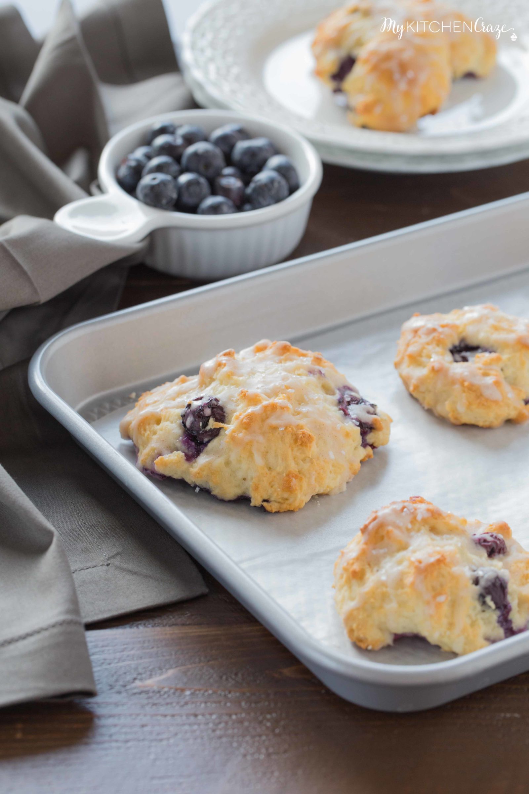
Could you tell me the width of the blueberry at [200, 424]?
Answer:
About 1.3 cm.
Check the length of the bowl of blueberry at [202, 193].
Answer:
About 10.5 cm.
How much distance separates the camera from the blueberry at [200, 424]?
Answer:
About 42.7 cm.
